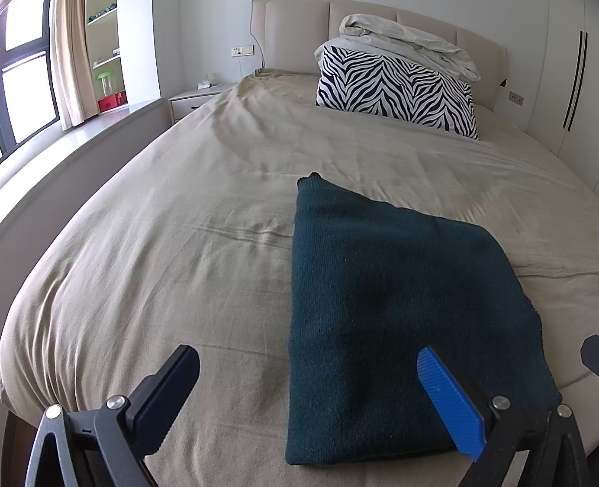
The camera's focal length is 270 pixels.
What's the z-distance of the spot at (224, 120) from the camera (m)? 0.647
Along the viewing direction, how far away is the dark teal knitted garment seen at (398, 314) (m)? 0.193
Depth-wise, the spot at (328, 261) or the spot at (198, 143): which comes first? spot at (328, 261)
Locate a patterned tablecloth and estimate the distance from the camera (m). Not in the image.
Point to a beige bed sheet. (176, 250)
